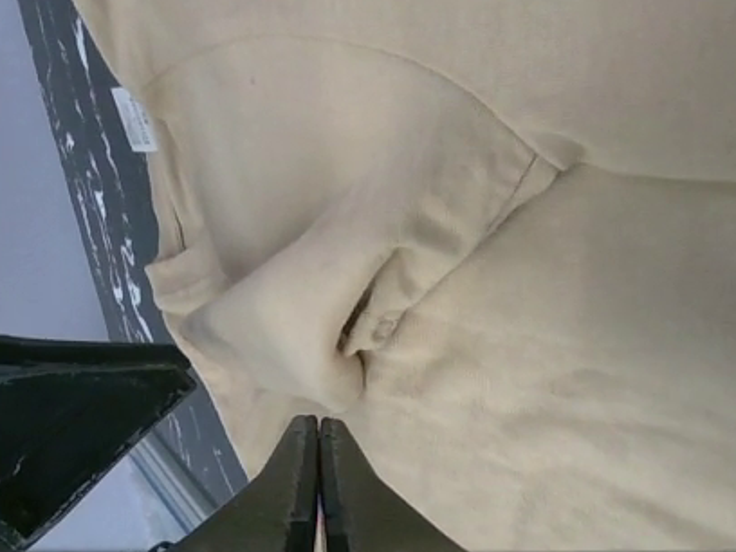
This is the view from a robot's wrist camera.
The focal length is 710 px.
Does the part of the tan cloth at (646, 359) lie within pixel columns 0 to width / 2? no
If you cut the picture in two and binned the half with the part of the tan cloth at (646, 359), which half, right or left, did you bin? right
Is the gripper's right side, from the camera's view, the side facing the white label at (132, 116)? no
